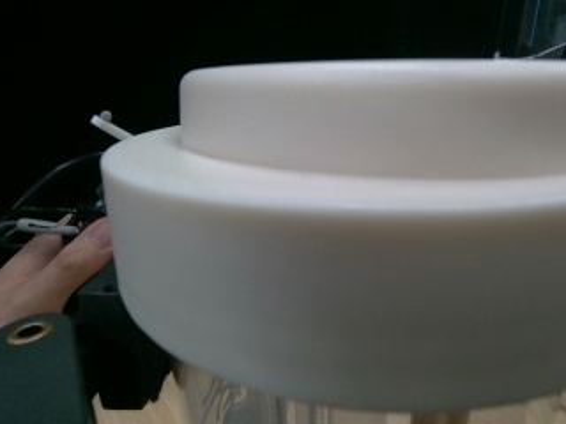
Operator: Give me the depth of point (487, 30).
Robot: About 119.5 centimetres.
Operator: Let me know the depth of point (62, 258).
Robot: About 22.0 centimetres.
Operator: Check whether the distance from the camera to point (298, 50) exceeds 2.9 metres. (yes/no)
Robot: No.
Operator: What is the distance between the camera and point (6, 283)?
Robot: About 23.7 centimetres.
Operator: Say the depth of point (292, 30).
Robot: About 114.5 centimetres.
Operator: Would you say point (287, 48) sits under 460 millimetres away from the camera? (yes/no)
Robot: No.
